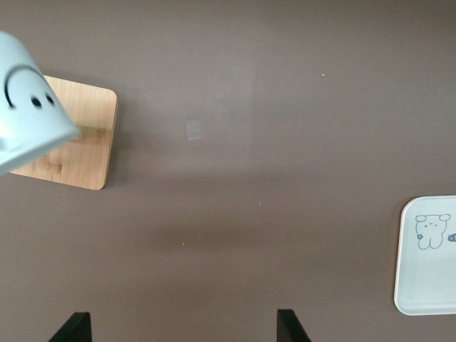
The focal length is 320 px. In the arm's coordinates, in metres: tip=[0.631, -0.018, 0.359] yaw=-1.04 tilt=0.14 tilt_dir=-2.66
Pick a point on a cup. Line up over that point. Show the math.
Cup: at (0, 99)
Spot straight below the gripper: (201, 187)
Gap right in the image ≈ -0.133 m
Gap up in the image ≈ 0.119 m
Image right, in the arm's axes = (cos(yaw), sin(yaw)) = (cos(-1.04), sin(-1.04)) = (0.506, -0.862)
Image up, in the arm's axes = (-sin(yaw), cos(yaw)) = (0.862, 0.506)
Move = gap right × image right + gap up × image up = -0.133 × (0.506, -0.862) + 0.119 × (0.862, 0.506) = (0.035, 0.175) m
Goal = tip + move = (0.631, -0.018) + (0.035, 0.175) = (0.666, 0.157) m
Length of the move = √(0.035² + 0.175²) = 0.178 m
Already lined up (within 0.02 m)? 0.178 ≥ 0.02, so no
